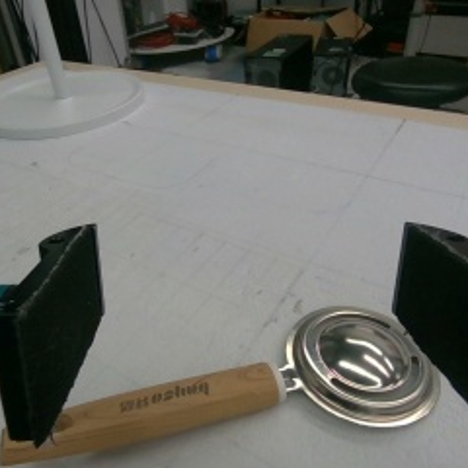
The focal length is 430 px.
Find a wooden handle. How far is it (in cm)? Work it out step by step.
Position in the image: (143, 414)
Edge pixels: (134, 393), (145, 440)
Size in the image = sqrt((145 - 134)^2 + (440 - 393)^2) = 48 px
True size: about 2.0 cm
Depth = focal length * true size / size in the image = 430 * 2.0 / 48 = 17.9 cm
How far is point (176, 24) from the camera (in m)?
3.10
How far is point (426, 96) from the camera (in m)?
1.08
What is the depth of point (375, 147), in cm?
39.7
